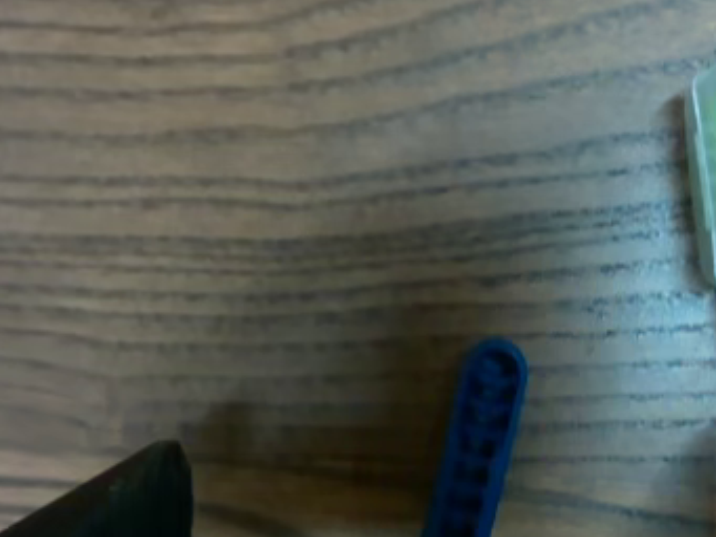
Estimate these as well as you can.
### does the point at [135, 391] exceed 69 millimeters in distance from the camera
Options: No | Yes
Yes

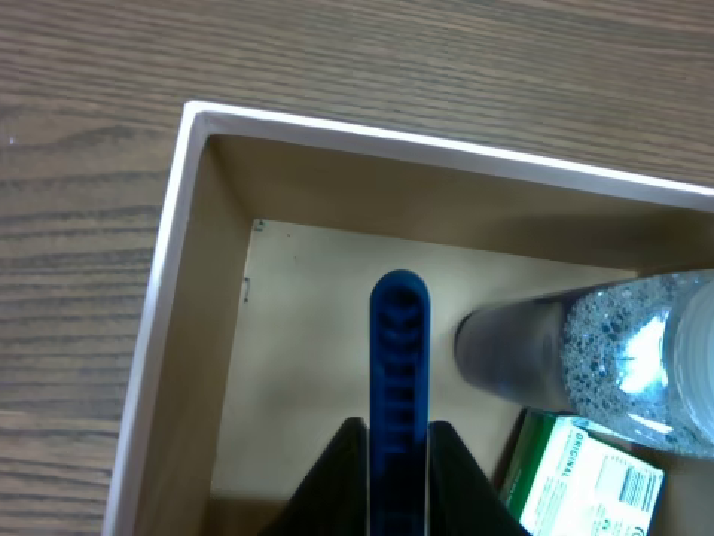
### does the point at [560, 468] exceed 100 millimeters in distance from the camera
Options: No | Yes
Yes

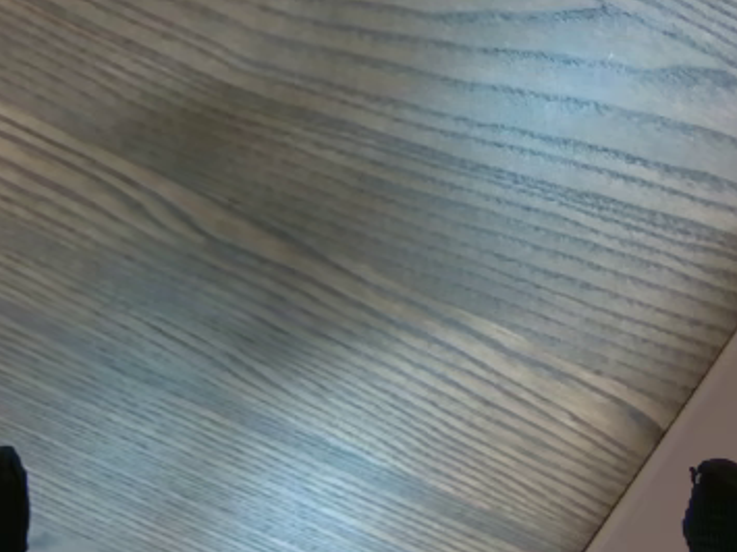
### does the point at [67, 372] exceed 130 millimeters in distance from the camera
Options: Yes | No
Yes

